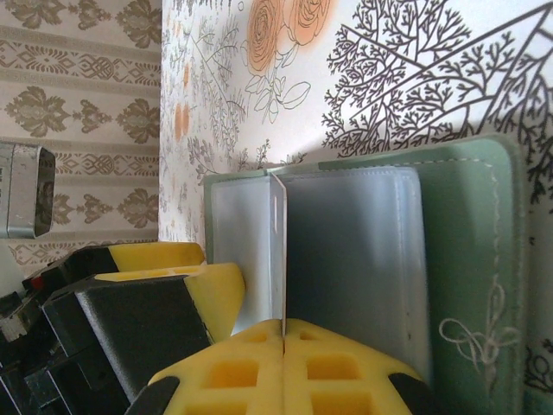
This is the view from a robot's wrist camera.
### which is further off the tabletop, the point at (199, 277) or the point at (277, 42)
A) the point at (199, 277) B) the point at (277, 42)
A

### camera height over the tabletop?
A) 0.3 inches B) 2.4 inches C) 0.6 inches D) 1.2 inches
B

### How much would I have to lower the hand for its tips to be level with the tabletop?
0.8 inches.

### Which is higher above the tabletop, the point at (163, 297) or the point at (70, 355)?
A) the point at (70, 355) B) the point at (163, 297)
A

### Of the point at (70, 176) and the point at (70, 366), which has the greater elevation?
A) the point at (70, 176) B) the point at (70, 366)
A

